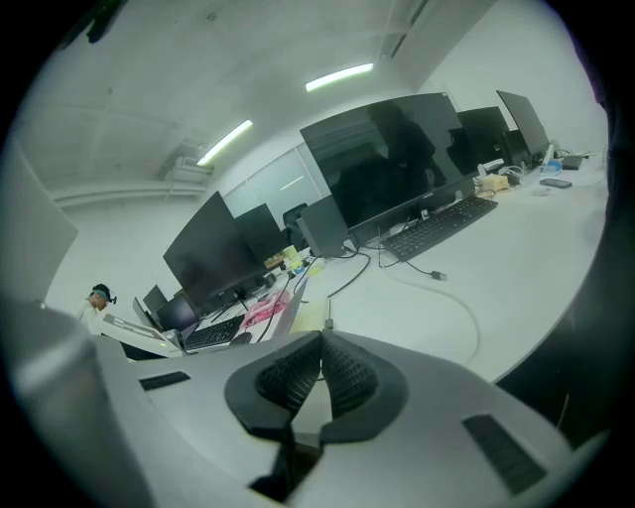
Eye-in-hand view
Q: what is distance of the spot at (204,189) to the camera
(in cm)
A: 318 cm
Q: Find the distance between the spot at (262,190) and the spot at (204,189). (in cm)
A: 169 cm
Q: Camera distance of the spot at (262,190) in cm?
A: 319 cm
